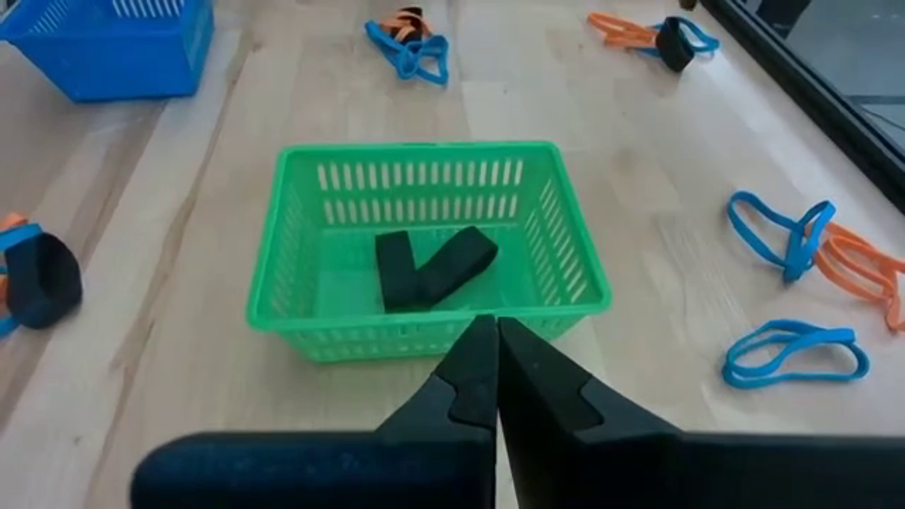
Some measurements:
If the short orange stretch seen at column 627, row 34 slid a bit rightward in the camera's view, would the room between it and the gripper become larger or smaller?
larger
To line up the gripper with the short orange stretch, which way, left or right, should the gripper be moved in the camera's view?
right
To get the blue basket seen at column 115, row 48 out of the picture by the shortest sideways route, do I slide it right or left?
left
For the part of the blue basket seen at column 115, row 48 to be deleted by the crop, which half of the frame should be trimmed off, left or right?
left
